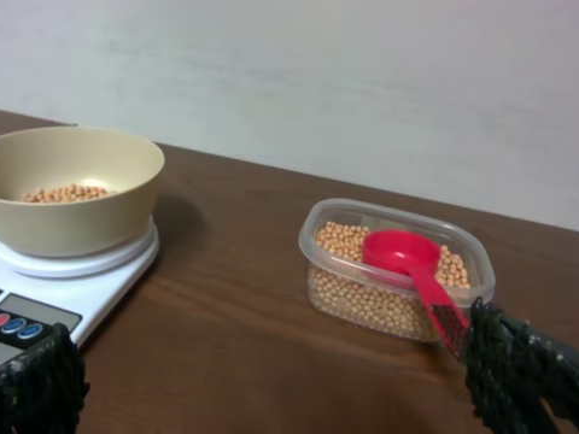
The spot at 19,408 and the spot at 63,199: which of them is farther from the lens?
The spot at 63,199, it's more distant.
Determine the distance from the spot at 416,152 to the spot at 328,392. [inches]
Straight line: 15.8in.
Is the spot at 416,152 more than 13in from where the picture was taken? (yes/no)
yes
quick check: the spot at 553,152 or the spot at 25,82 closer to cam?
The spot at 553,152, by the look of it.
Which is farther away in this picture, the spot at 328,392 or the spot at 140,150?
the spot at 140,150
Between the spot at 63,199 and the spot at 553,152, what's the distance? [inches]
~24.1in
